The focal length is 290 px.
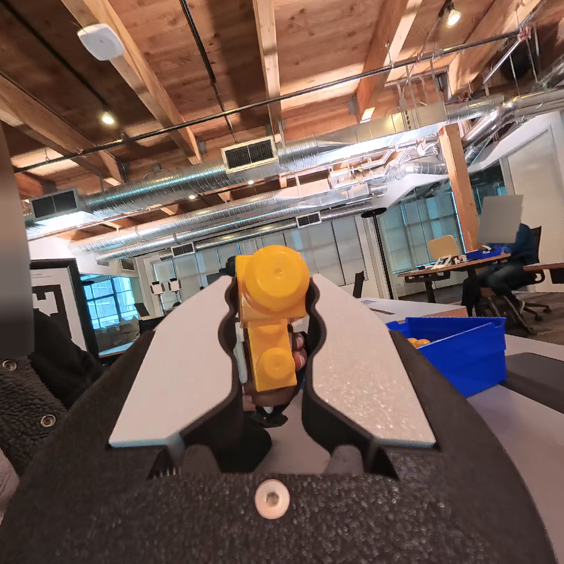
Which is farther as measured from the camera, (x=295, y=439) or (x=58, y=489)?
(x=295, y=439)

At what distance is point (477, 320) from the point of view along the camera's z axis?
1.664 ft

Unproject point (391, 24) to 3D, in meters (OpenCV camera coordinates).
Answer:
(1.006, -2.355, 2.843)

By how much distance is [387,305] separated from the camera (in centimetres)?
131.6

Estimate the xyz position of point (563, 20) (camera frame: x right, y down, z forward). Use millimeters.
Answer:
(3126, -2881, 3497)

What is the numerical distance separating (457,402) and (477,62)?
4.896m

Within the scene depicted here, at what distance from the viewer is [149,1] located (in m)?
2.334

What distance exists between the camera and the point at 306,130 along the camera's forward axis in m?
4.351

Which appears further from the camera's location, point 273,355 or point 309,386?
point 273,355

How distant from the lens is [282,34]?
114.15 inches

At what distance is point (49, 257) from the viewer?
481.3cm

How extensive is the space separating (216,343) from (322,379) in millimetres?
34

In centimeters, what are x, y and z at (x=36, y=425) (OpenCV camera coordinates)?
(-26.2, 15.5, 28.6)

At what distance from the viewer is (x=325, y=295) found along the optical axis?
0.112 metres

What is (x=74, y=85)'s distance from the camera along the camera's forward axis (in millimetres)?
2835

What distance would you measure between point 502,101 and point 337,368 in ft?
17.083

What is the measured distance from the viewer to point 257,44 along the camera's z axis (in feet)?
9.568

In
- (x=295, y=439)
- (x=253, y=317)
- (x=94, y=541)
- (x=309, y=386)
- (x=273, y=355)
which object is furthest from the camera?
(x=295, y=439)

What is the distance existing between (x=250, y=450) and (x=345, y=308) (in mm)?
360

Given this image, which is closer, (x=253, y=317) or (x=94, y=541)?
(x=94, y=541)

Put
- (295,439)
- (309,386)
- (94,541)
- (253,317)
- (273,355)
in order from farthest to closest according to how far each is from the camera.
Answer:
(295,439) > (273,355) > (253,317) > (309,386) > (94,541)

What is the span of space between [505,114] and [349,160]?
1.983 metres

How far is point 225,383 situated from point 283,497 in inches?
1.23
